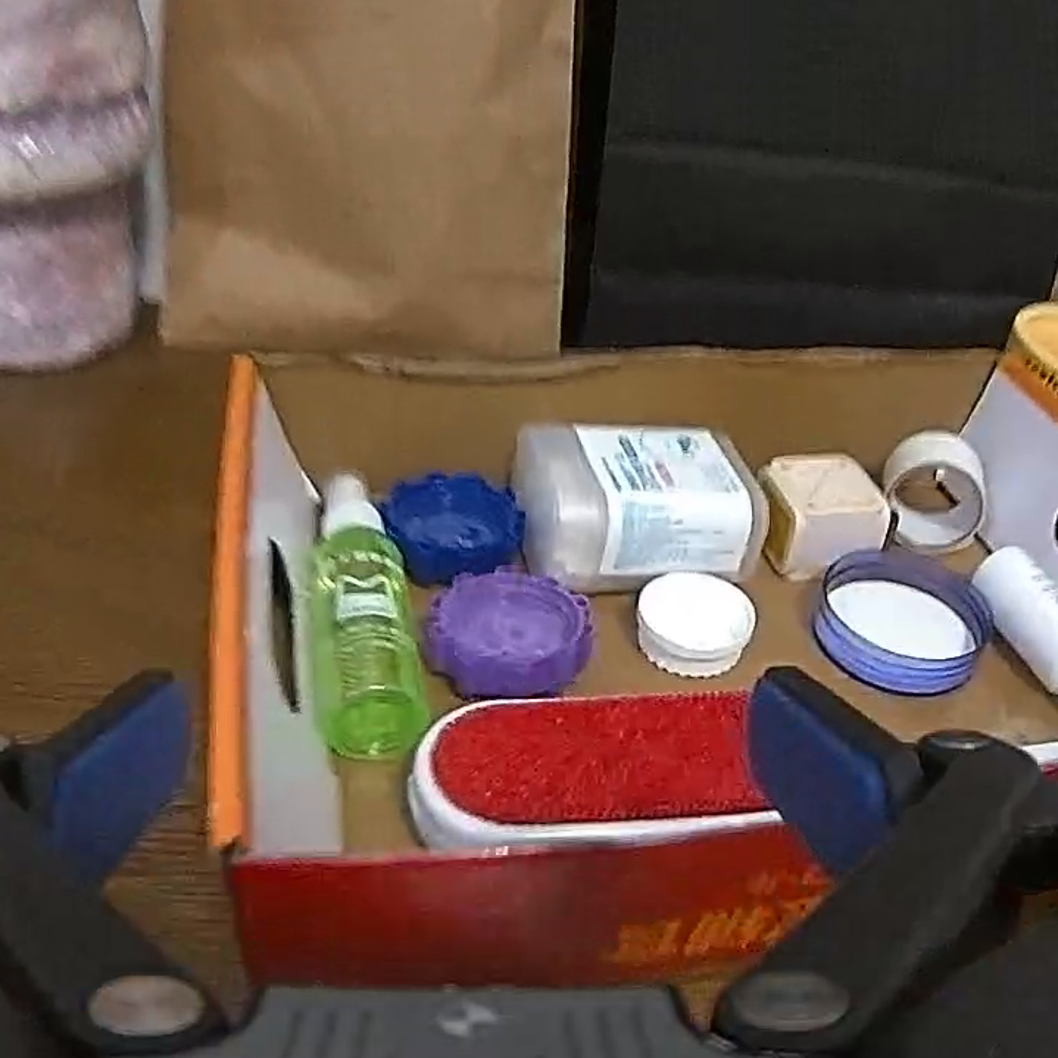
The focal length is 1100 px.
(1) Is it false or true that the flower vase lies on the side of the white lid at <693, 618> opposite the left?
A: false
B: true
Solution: A: false
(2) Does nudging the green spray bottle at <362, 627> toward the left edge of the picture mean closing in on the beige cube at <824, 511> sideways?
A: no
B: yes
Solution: A: no
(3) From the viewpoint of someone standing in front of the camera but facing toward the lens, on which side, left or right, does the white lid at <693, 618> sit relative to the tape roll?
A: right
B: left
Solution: A: right
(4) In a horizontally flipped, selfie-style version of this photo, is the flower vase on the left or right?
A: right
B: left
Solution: A: right
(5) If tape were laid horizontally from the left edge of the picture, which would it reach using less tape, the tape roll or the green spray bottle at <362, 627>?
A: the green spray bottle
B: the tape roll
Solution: A: the green spray bottle
